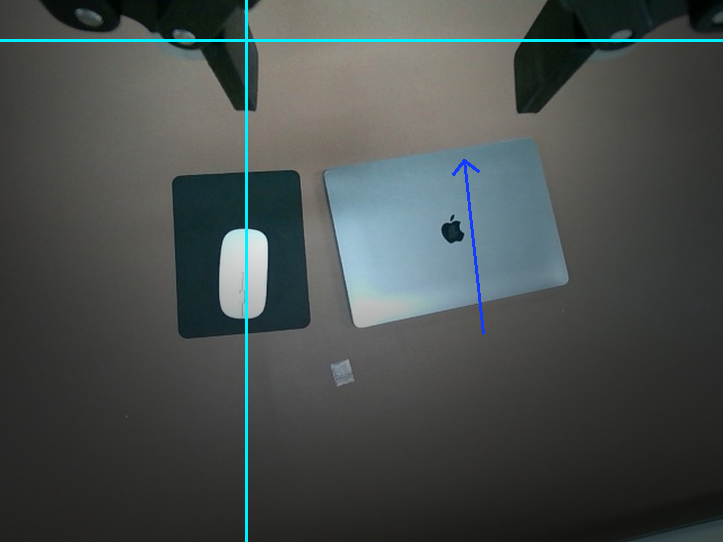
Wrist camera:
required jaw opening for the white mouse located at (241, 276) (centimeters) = 5.9
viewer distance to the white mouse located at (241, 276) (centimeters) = 55.4
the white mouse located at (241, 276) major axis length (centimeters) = 11.4
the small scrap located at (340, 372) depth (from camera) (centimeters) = 55.8
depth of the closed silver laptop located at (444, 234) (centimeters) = 57.8
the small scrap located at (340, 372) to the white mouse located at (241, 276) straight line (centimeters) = 17.5
